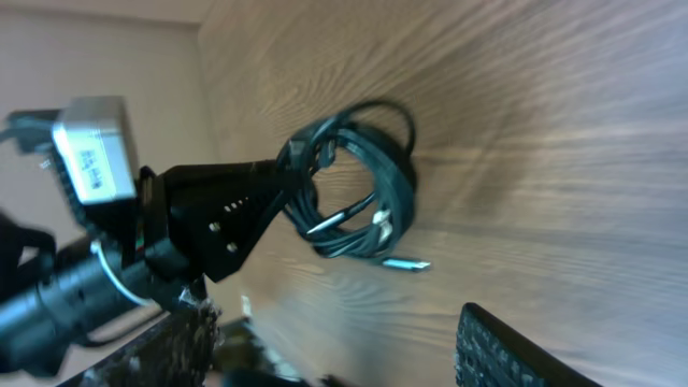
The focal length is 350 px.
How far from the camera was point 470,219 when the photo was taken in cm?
31.4

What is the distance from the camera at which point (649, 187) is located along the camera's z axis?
20.6 centimetres

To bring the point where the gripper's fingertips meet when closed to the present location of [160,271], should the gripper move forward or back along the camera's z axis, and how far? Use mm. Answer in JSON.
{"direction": "forward", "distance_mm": 86}

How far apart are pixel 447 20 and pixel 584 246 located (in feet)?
0.679

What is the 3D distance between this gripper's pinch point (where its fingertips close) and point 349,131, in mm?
129

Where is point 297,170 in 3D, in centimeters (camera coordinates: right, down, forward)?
(-2.8, -1.4, 22.4)

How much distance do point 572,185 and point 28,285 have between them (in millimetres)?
340

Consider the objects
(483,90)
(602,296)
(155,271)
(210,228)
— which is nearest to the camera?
(155,271)

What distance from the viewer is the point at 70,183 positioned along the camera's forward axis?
0.160 metres

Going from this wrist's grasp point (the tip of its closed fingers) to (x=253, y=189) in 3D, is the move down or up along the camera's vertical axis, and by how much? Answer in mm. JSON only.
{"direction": "up", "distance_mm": 36}

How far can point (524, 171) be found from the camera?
26.6 centimetres

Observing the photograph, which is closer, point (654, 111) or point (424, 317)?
point (654, 111)

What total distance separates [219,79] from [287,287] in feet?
1.612

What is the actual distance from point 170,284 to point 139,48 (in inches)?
32.35

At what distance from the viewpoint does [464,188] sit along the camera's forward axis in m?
0.312

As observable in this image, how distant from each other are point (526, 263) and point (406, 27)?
237 millimetres

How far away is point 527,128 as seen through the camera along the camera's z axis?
25.8 centimetres

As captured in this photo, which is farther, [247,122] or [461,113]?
[247,122]

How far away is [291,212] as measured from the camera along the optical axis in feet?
0.797

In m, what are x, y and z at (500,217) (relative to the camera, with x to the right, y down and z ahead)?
(0.132, 0.022, 0.288)

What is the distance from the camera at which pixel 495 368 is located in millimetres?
74

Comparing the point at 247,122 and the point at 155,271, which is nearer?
the point at 155,271

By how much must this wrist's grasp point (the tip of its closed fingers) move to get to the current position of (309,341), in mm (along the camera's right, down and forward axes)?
(-60, 246, 558)

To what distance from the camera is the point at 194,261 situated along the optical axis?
19.8 cm

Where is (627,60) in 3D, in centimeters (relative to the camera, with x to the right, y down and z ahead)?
(16.9, -7.7, 20.4)

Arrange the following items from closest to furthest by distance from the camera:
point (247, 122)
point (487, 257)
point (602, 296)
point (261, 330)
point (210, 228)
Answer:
point (210, 228), point (602, 296), point (487, 257), point (247, 122), point (261, 330)

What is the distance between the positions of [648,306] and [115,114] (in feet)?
1.050
